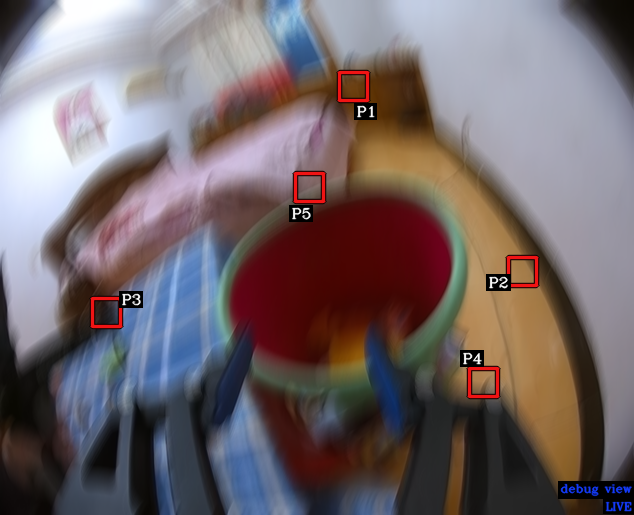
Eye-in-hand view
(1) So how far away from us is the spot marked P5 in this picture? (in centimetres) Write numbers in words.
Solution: Eighty centimetres.
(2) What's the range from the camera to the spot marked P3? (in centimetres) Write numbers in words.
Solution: Sixteen centimetres.
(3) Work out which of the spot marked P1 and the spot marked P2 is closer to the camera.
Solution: The spot marked P2.
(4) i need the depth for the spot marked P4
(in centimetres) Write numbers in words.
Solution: Fifty-one centimetres.
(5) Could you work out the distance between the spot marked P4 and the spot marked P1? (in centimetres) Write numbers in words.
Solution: Two hundred eighty-seven centimetres.
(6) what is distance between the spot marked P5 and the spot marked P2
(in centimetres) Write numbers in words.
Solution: Eighty-eight centimetres.
